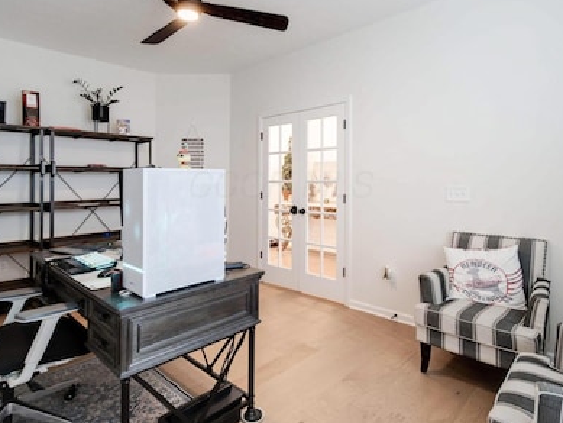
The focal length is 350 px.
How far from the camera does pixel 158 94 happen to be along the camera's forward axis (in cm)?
465

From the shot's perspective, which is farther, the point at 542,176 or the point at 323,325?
the point at 323,325

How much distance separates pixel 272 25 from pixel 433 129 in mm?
1601

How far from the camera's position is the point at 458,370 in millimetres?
2460

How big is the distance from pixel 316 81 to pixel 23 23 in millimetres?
2808

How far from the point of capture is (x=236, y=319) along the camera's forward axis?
1741 mm

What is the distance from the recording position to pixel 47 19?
3014 millimetres

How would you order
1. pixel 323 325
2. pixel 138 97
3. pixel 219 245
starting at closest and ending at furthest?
pixel 219 245
pixel 323 325
pixel 138 97

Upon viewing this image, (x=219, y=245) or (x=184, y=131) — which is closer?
(x=219, y=245)

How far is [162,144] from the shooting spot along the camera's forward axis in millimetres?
4705

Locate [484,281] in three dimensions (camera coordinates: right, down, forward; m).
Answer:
(1.35, 0.45, 2.41)

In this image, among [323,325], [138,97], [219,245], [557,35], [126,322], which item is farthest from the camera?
[138,97]

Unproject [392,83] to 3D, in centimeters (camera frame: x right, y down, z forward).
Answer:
(101, -117, 312)

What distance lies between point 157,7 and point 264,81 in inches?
64.6

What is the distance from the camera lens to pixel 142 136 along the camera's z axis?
13.8ft

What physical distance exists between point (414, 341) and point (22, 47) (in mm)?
4668

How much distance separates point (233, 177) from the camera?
15.5ft

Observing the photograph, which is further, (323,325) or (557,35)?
(323,325)

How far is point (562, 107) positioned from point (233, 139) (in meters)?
3.47

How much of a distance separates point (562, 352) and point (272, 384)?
1.53 meters

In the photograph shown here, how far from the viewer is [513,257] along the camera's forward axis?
240cm

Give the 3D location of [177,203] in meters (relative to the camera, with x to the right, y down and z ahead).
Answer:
(-0.43, -0.04, 1.46)

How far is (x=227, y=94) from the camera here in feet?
15.4
